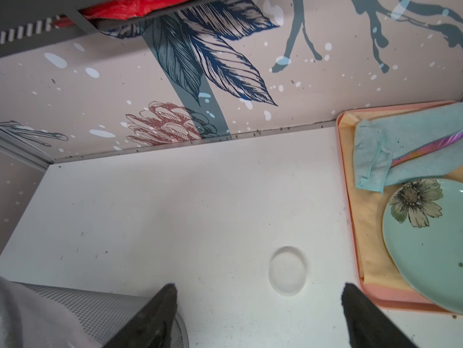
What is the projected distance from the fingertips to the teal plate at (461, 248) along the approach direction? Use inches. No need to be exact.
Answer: Approx. 7 inches.
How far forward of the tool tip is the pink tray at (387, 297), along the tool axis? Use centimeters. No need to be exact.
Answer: Approx. 15 centimeters.
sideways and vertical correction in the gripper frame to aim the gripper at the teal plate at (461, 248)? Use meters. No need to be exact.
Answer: Right 0.32 meters, down 0.15 meters.
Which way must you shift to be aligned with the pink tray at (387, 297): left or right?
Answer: Right.
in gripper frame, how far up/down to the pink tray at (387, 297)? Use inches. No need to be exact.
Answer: Down 8 inches.
